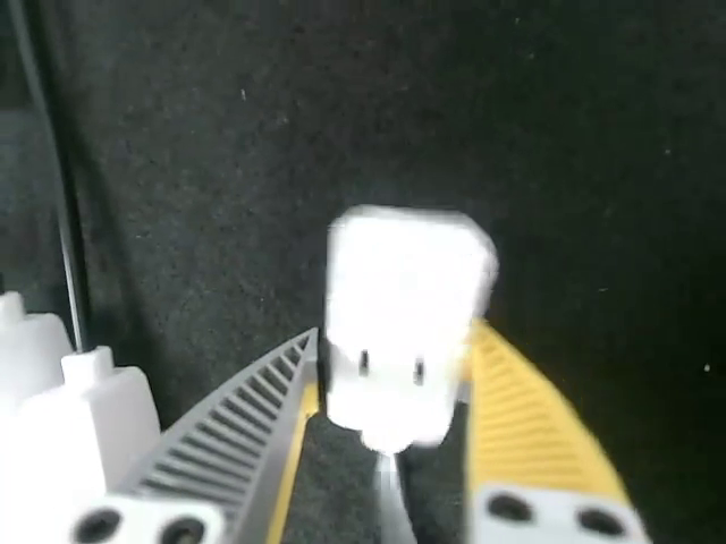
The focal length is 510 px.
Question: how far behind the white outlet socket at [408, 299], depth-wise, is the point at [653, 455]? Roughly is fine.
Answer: 2 cm

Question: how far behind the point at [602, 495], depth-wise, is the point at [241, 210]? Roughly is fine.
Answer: 5 cm

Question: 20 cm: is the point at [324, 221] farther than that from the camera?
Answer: no

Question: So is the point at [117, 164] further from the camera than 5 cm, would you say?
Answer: yes

